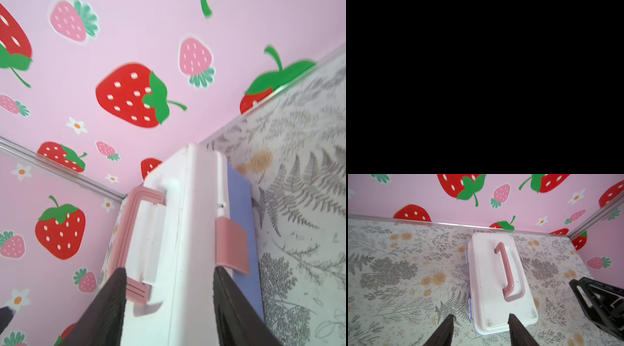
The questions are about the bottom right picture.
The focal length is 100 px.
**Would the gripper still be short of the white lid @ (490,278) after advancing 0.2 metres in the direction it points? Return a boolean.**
False

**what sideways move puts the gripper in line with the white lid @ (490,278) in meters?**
0.022 metres right.

